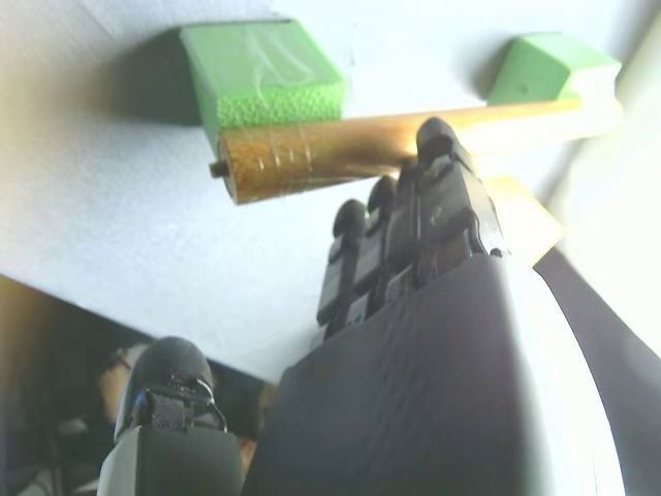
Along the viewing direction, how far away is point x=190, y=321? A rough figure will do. 37 cm
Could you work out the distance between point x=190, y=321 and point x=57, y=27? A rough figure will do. 28 cm
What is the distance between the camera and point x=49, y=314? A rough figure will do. 28 cm
